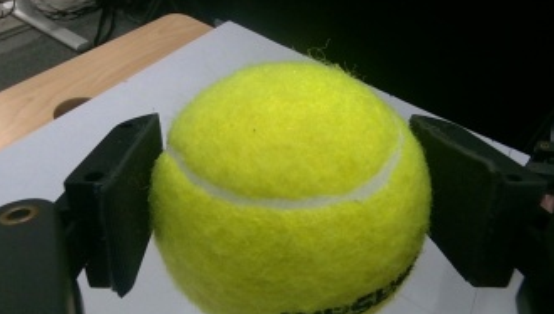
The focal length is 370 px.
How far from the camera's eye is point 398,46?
983mm

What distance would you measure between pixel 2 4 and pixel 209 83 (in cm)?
187.5

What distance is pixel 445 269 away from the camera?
301 millimetres

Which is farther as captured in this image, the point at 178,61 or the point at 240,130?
the point at 178,61

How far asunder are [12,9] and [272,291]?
2.123 meters

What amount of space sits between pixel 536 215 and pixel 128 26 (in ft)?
6.362

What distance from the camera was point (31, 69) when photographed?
1.414m

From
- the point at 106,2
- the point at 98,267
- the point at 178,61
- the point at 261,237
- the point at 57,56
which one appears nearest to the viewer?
the point at 261,237

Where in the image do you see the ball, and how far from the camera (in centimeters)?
(286,197), 5.7 centimeters

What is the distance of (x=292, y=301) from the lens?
0.061m

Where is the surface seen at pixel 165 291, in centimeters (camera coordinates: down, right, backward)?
(9.4, -7.8, -24.6)

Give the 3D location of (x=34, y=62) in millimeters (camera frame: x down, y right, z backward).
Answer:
(-384, -990, -1447)

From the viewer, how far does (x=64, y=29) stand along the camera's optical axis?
5.221 ft

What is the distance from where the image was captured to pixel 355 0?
1034 millimetres

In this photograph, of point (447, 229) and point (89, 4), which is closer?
point (447, 229)

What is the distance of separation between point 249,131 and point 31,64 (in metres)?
1.738

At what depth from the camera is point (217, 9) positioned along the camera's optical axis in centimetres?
144.8

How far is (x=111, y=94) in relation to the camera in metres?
0.381
